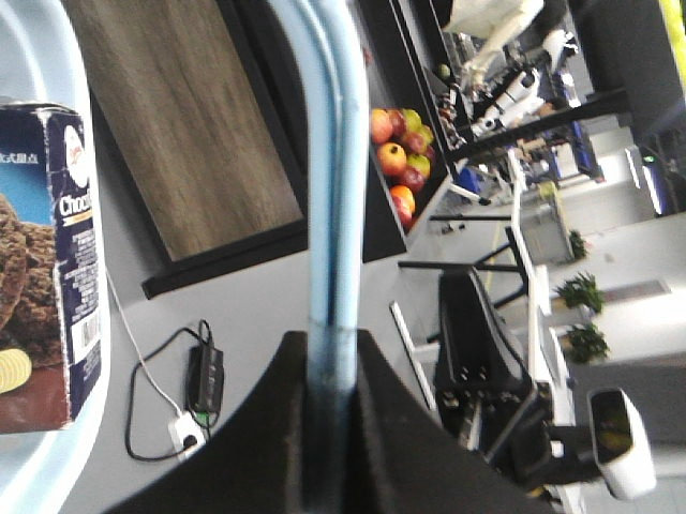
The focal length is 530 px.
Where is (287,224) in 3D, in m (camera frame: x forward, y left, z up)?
(1.231, 0.098, 0.022)

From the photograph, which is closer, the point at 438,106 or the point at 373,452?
the point at 373,452

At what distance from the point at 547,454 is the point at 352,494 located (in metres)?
0.354

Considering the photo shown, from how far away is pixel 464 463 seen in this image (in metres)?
0.065

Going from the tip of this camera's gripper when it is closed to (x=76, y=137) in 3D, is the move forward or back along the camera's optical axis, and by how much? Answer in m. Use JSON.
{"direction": "forward", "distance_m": 0.093}

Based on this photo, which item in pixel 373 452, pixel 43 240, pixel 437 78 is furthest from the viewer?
pixel 437 78

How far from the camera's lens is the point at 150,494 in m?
0.061

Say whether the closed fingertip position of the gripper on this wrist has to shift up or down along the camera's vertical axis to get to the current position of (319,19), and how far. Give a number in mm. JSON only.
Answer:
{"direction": "up", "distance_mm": 63}

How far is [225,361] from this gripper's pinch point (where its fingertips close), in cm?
163.2

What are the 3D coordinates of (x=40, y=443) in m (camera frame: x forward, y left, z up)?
(0.244, 0.132, -0.096)

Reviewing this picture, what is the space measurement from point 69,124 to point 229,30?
0.977 meters

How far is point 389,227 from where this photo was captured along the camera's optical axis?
1057 millimetres

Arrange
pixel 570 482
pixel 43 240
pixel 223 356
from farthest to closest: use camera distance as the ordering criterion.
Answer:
1. pixel 223 356
2. pixel 570 482
3. pixel 43 240

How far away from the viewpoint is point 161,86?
47.88 inches

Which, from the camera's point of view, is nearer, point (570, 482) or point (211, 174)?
point (570, 482)

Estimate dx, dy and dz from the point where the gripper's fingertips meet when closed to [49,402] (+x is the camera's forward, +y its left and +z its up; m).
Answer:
(0.093, 0.112, -0.037)

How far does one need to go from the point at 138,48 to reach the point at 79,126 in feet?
3.621

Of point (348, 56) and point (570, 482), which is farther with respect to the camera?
point (570, 482)

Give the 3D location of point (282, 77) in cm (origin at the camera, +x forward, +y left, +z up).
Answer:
(110.5, 9.8, 32.6)

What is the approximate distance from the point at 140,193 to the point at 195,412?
0.616 m

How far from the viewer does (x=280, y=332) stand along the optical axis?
79.38 inches

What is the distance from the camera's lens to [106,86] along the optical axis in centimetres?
127.3

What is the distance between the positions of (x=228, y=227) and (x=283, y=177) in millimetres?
208

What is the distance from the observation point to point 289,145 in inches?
44.98

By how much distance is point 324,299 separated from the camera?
93 mm

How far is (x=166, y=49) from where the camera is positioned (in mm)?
1177

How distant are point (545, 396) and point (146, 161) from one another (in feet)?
3.871
